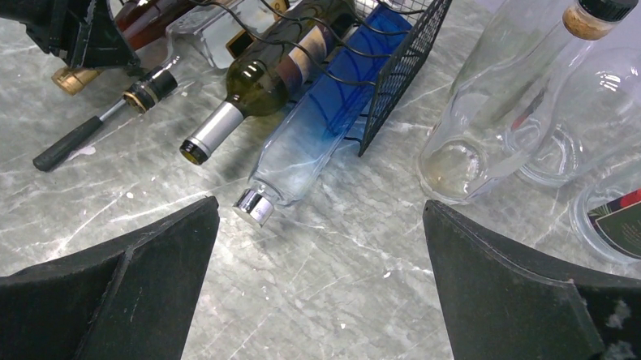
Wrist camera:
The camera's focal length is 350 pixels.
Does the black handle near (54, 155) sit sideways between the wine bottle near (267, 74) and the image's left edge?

yes

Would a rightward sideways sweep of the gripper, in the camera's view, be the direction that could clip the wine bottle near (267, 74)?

no

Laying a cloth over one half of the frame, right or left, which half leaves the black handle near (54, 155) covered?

left

